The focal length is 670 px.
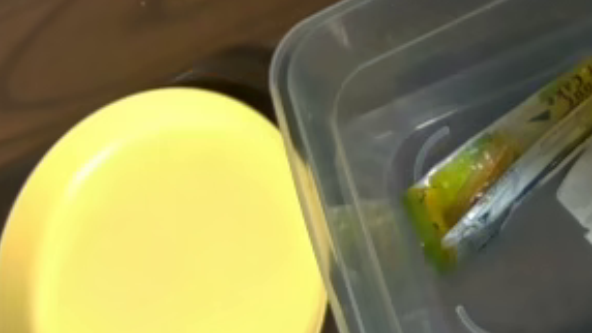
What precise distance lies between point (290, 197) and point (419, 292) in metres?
0.086

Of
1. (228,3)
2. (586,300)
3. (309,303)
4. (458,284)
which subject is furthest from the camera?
(228,3)

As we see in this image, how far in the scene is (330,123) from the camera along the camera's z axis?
0.778 ft

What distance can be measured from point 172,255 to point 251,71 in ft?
0.331

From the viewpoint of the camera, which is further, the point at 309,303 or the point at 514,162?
the point at 309,303

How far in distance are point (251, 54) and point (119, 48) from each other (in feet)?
0.279

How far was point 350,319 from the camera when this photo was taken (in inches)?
7.99

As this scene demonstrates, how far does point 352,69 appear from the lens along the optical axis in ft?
0.790

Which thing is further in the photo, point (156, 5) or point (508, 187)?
point (156, 5)

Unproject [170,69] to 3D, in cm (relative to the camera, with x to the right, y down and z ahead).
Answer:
(-6.5, -5.1, 37.9)

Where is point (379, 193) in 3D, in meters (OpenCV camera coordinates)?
(0.033, 0.011, 0.260)

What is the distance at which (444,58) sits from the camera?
10.07 inches

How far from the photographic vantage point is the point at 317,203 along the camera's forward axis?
214 millimetres

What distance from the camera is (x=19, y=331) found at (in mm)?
356

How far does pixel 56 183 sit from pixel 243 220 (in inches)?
4.27

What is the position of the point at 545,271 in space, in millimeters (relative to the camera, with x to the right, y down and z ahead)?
(102, 43, 262)

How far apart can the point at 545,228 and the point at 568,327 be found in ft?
0.136

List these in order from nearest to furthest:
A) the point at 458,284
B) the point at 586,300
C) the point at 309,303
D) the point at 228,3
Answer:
the point at 586,300 < the point at 458,284 < the point at 309,303 < the point at 228,3

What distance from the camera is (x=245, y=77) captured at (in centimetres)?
35.6

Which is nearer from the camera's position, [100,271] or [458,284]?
[458,284]

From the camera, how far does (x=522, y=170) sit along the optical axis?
25.7 centimetres

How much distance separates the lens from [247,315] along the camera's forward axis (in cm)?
31.5

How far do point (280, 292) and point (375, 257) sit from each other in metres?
0.093
